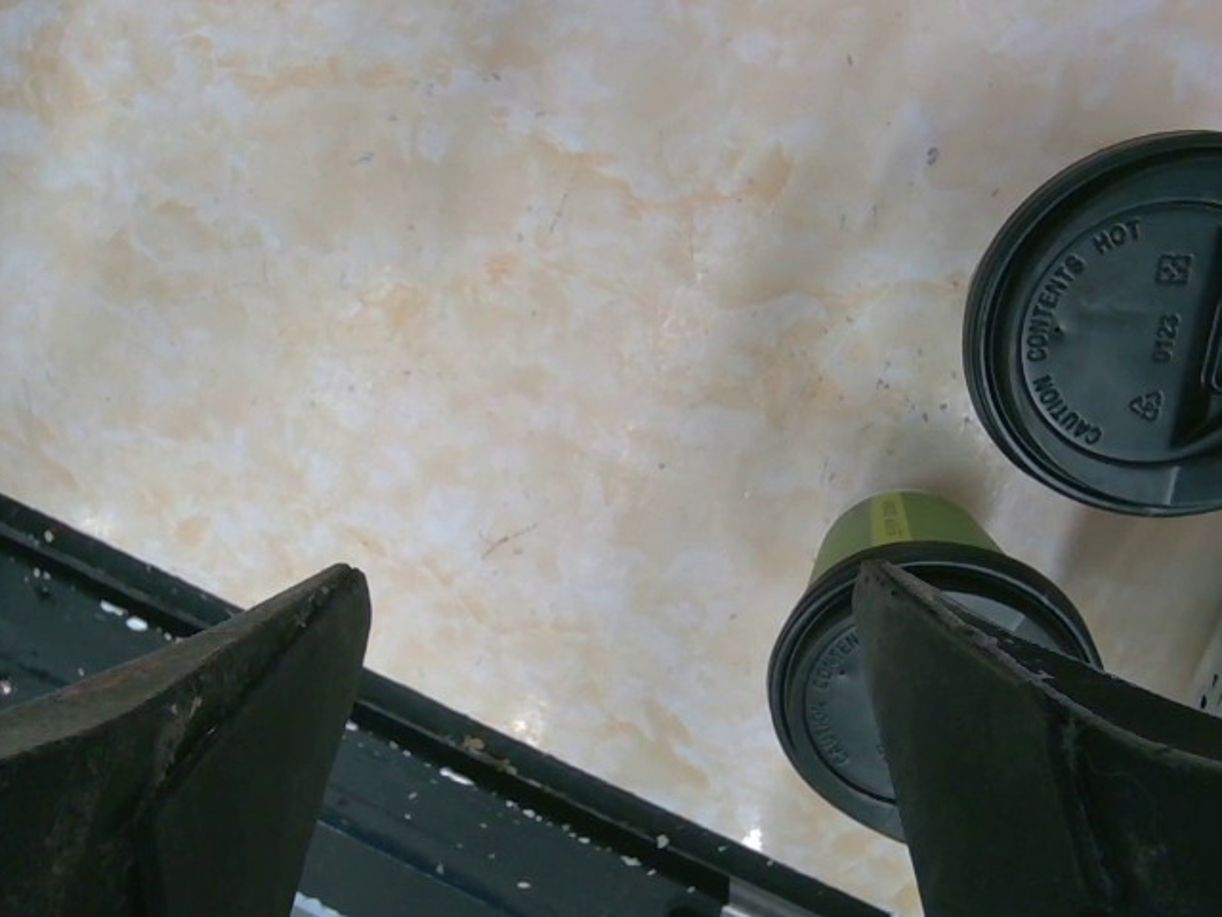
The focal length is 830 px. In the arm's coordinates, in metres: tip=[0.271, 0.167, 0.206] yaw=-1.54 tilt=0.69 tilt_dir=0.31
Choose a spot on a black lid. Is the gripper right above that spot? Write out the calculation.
Black lid: at (1186, 323)
Where the gripper would land: (726, 415)
Gap right in the image ~ 0.116 m
Gap up in the image ~ 0.043 m
Image right, in the arm's axes = (cos(yaw), sin(yaw)) = (cos(-1.54), sin(-1.54)) = (0.031, -1.000)
Image up, in the arm's axes = (-sin(yaw), cos(yaw)) = (1.000, 0.031)
Move = gap right * image right + gap up * image up = 0.116 * (0.031, -1.000) + 0.043 * (1.000, 0.031) = (0.047, -0.115) m
New position = tip + move = (0.271, 0.167) + (0.047, -0.115) = (0.318, 0.052) m
Length of the move = sqrt(0.047**2 + (-0.115)**2) = 0.124 m
Lined up (within 0.02 m)? 0.124 >= 0.02, so no
